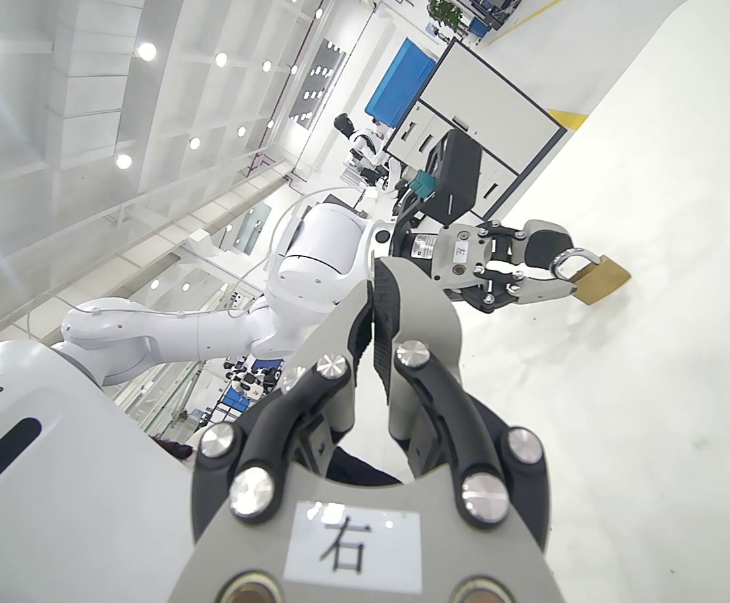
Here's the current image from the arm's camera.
**Identify whichever of the spot at [384, 293] and the spot at [90, 226] lies farther from the camera.**
The spot at [90, 226]

**Which has more distance from the camera: the spot at [478, 336] or the spot at [590, 459]?**
The spot at [478, 336]

**Estimate depth: the spot at [335, 28].**
4.838 m

**Of the spot at [318, 17] and the spot at [686, 344], which lies nearer to the camera?**
The spot at [686, 344]

